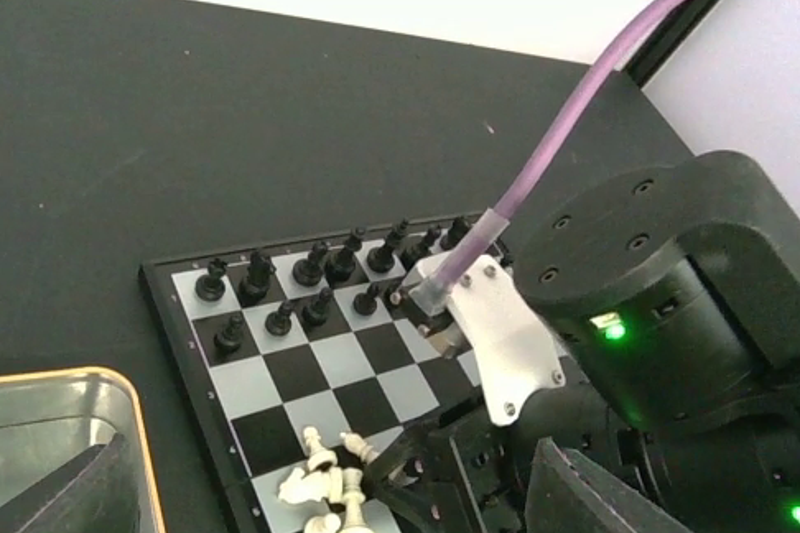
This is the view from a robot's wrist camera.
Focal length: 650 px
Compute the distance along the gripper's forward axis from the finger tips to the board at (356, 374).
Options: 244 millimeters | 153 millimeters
244 millimeters

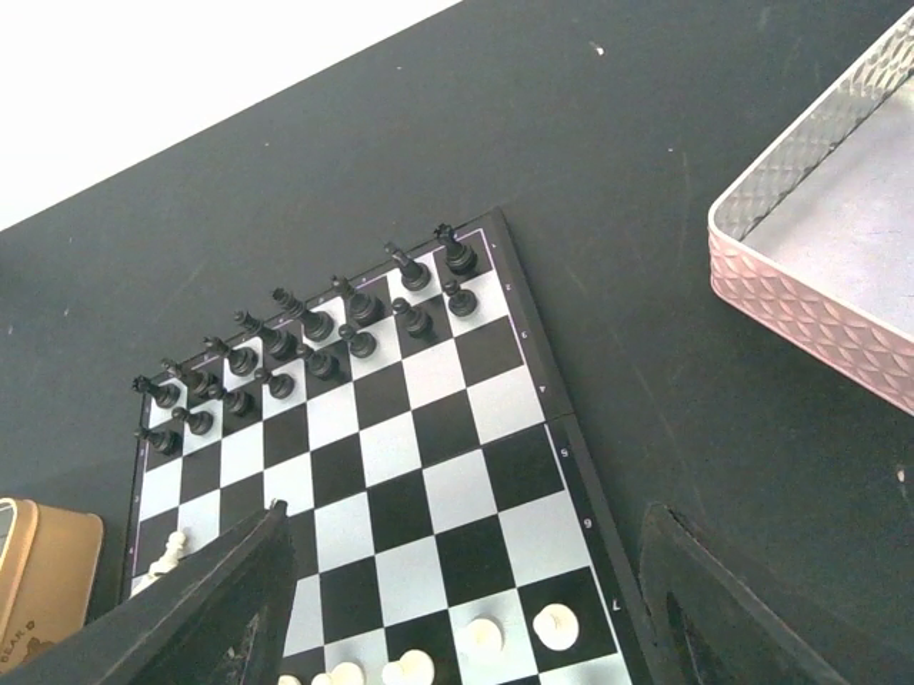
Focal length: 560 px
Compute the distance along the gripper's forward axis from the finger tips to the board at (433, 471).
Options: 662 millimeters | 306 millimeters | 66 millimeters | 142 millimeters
142 millimeters

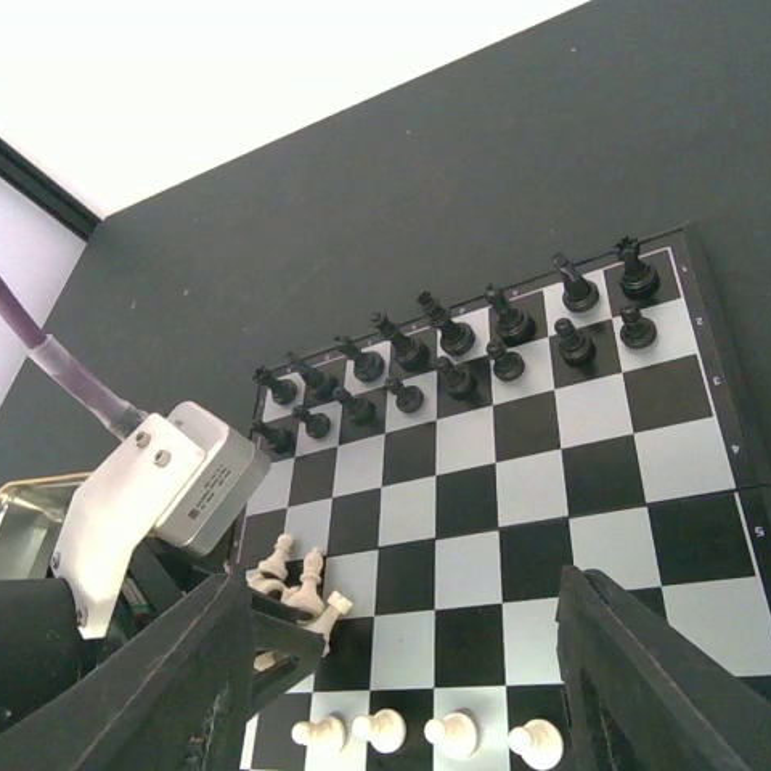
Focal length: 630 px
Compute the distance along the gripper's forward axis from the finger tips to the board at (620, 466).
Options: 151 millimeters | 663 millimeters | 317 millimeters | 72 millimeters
151 millimeters

